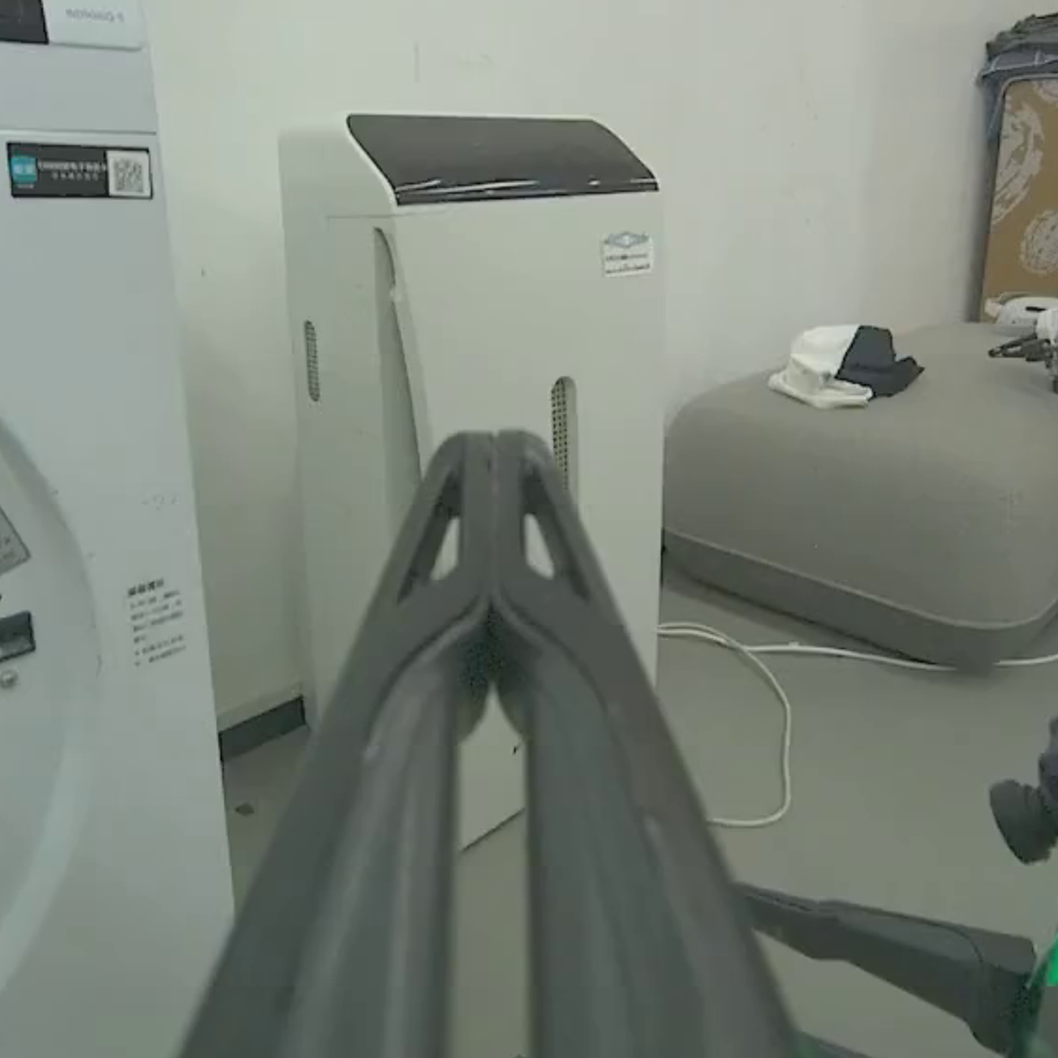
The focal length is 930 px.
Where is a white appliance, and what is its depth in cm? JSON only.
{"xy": [471, 224], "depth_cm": 79.2}
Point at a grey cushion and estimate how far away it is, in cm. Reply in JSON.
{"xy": [915, 516], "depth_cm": 124.6}
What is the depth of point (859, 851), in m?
0.98
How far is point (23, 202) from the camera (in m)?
0.42
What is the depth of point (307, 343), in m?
0.91
